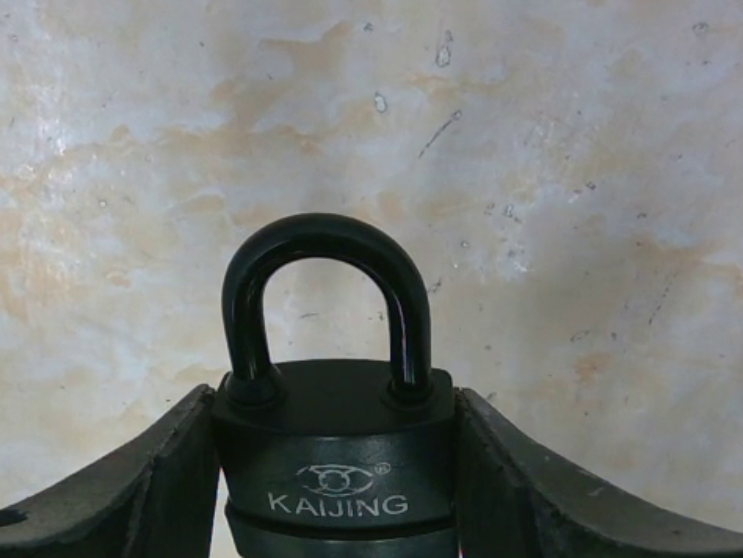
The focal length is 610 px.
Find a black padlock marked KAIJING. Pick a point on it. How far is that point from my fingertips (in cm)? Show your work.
Where the fingertips would meet: at (339, 404), depth: about 14.9 cm
Black padlock marked KAIJING: at (333, 445), depth: about 12.2 cm
Ahead = object depth - fingertip depth = 12.2 - 14.9 = -2.7 cm
Right of the fingertips: about -0.1 cm
Down from the fingertips: about 0.5 cm
Straight-line distance = sqrt(ahead^2 + right^2 + down^2) = sqrt((-2.7)^2 + (-0.1)^2 + 0.5^2) = 2.7 cm
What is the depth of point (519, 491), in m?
0.087
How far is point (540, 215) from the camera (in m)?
0.215
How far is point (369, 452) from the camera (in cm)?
12.3
